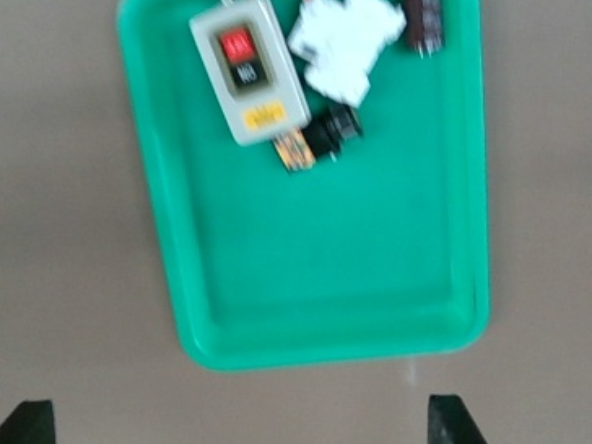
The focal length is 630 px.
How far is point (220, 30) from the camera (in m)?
0.439
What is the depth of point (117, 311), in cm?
56.6
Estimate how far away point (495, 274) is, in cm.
54.4
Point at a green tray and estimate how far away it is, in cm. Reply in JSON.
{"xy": [313, 277], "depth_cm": 54.9}
